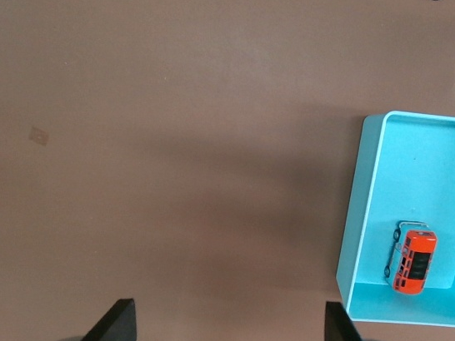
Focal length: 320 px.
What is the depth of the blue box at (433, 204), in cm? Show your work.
Physical size: about 32.7 cm
Endpoints: (421, 323), (442, 116)
Apparent size = sqrt((442 - 421)^2 + (323 - 116)^2) = 208 px
Distance from the camera = focal length * physical size / apparent size = 320 * 32.7 / 208 = 50.3 cm
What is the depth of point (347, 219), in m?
0.544
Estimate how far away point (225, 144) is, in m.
0.525
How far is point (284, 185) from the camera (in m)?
0.543
